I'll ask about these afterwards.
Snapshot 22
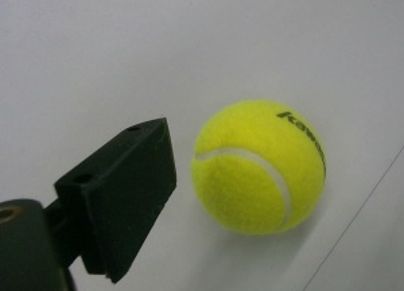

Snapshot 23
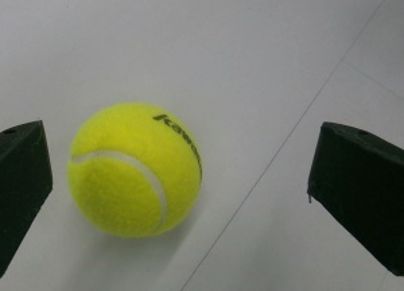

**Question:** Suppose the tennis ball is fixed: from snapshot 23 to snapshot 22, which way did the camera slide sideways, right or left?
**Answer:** left

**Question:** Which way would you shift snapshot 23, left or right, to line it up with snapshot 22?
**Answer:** right

